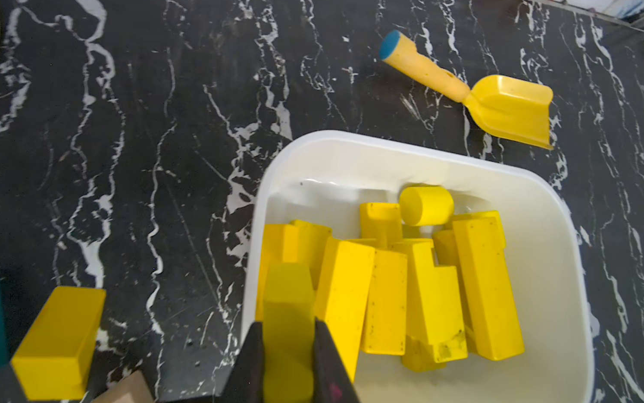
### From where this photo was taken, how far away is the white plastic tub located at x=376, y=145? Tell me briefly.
Maybe 182 mm.

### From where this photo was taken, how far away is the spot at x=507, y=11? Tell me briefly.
Maybe 353 mm.

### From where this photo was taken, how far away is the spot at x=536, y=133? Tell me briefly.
Maybe 310 mm.

